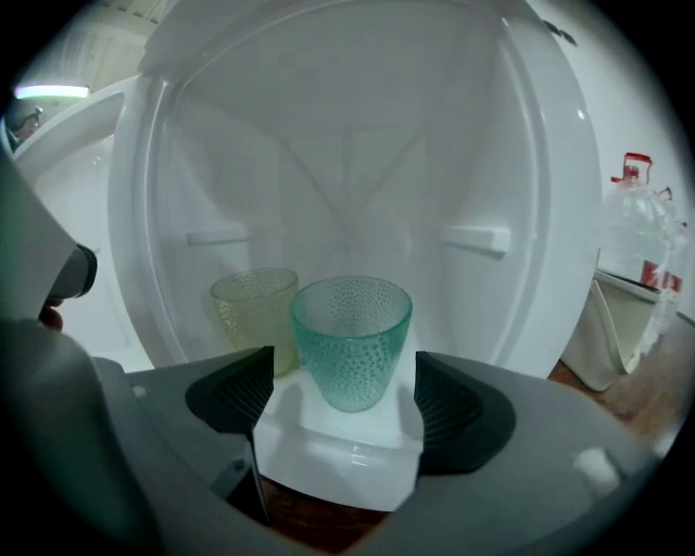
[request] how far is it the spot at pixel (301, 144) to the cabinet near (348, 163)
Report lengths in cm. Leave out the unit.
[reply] 7.7
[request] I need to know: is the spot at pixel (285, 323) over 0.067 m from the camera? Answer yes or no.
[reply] yes
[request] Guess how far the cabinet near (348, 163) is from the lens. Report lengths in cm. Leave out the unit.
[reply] 19.3
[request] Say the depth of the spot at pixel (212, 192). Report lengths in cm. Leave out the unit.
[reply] 13.0
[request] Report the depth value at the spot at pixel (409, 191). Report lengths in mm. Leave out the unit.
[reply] 181
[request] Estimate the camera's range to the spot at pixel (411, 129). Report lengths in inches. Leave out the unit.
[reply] 6.0
